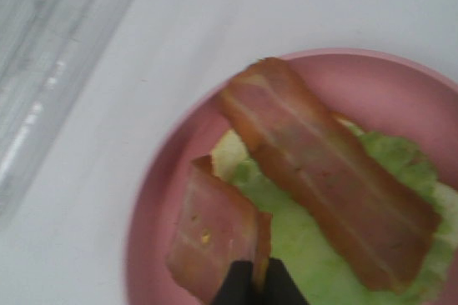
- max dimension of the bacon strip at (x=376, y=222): 13.0 cm
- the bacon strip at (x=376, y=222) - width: 4.3 cm
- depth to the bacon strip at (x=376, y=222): 20.1 cm
